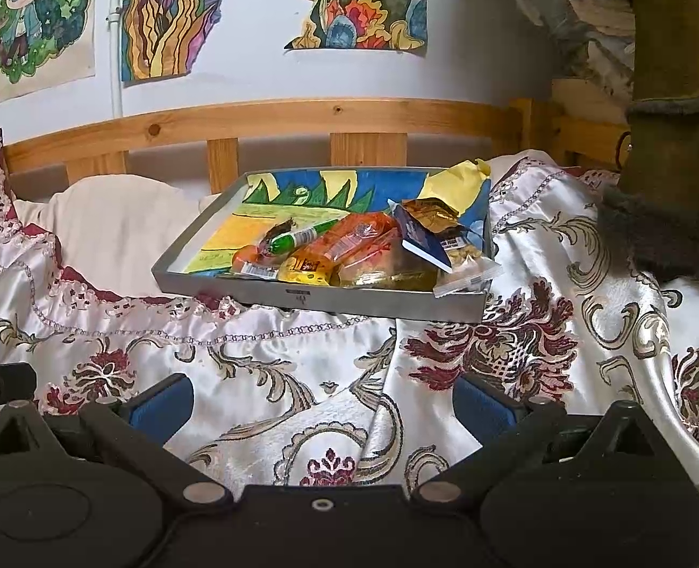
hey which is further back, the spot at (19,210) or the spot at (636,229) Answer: It would be the spot at (19,210).
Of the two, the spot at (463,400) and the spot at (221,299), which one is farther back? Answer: the spot at (221,299)
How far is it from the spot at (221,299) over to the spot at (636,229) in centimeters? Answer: 39.5 cm
